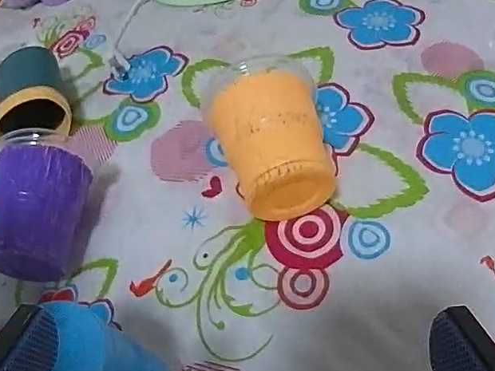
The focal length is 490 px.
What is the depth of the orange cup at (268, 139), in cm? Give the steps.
Real span ≈ 5.9 cm
Opposite edges: (226, 159), (317, 117)
Span in the image = √((317 - 226)² + (159 - 117)²) = 100 px
Distance = focal length × real span / span in the image = 490 × 5.9 / 100 = 28.9 cm
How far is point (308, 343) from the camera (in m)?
0.245
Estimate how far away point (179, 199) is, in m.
0.328
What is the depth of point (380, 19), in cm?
43.0
